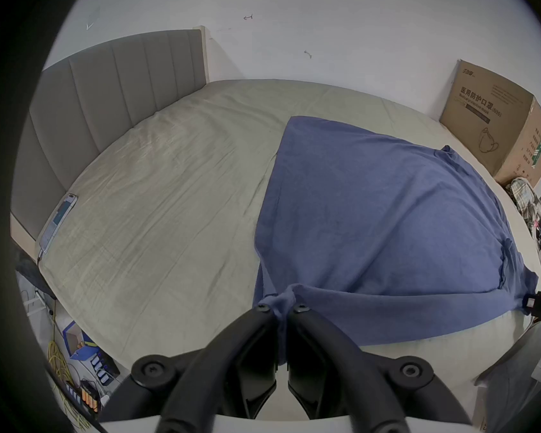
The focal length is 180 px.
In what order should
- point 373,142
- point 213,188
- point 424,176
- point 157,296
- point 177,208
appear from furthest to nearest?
point 373,142 → point 424,176 → point 213,188 → point 177,208 → point 157,296

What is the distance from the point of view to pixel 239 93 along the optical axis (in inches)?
23.47

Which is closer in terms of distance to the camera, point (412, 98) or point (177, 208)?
point (177, 208)

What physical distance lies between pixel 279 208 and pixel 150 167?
26.7 centimetres

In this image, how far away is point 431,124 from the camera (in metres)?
0.595

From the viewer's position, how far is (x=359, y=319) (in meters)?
0.134

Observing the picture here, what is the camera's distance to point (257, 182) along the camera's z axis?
257 mm

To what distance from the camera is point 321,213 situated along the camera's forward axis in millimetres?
222

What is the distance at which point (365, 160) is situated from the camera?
0.301 metres

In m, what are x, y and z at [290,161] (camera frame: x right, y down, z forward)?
(0.033, -0.090, 0.289)

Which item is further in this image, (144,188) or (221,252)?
(144,188)

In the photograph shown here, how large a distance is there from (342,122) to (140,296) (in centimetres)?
53.2

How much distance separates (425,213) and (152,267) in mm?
389

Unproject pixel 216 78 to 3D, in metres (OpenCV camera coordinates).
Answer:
(-0.347, -0.846, 0.879)

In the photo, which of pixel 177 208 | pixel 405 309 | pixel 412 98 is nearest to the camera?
pixel 405 309

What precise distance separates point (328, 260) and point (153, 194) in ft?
0.871

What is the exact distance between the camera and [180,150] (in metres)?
0.326

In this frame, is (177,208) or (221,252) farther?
(177,208)

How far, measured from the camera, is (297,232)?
20.3 cm

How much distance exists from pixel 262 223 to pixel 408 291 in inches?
7.43

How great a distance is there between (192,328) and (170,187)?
205mm

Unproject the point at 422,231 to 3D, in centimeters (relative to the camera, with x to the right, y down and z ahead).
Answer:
(21.7, 2.2, 20.0)

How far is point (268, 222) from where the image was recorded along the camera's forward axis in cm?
21.2
